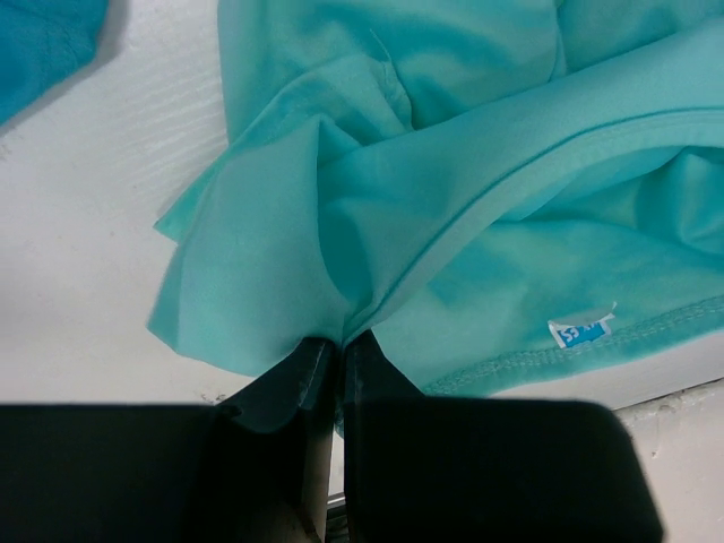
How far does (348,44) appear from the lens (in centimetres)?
19.0

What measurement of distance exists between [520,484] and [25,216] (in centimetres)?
26.9

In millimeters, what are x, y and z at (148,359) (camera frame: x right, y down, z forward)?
(-132, 51, 278)

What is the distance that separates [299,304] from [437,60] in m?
0.129

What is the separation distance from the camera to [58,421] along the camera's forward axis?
33 mm

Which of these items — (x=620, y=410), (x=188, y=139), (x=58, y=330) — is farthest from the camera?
(x=620, y=410)

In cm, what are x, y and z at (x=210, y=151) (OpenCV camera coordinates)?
(-7.2, -6.2, 21.5)

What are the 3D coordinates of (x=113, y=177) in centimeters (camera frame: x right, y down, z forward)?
(-12.1, -5.0, 21.7)

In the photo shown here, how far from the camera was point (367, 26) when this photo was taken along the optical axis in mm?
186

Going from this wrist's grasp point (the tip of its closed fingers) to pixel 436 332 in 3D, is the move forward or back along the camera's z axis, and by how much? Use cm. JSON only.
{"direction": "forward", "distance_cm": 3.7}

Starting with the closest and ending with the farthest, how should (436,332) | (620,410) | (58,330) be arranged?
1. (436,332)
2. (58,330)
3. (620,410)

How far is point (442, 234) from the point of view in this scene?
14.9cm

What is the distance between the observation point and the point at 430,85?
194 millimetres

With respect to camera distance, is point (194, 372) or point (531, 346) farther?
point (194, 372)

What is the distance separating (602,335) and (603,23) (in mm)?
136

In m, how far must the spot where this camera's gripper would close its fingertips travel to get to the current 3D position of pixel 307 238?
0.034

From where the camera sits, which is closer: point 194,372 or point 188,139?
point 188,139

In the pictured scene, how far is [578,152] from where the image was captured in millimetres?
167

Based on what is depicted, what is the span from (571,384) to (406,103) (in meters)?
0.243

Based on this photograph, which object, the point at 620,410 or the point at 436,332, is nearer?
the point at 436,332

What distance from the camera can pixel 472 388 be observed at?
18.7 cm

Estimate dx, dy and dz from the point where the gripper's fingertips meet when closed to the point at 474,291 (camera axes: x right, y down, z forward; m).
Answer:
(0.056, -0.011, 0.042)

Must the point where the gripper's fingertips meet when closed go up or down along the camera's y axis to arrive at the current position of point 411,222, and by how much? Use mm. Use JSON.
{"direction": "up", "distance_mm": 36}

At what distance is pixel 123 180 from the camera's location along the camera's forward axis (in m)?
0.219

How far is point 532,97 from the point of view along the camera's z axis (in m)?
0.174

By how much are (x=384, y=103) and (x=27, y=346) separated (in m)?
0.253

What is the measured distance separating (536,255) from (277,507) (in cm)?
16.8
